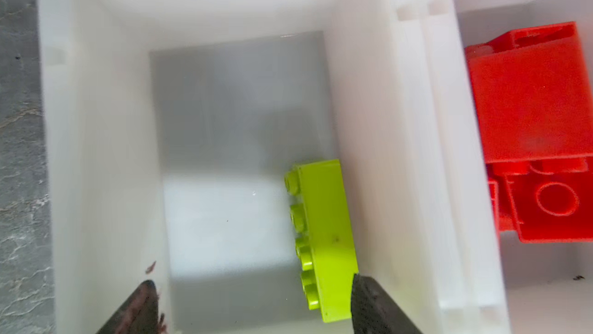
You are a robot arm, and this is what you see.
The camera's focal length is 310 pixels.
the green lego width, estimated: 27 millimetres.
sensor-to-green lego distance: 138 millimetres.
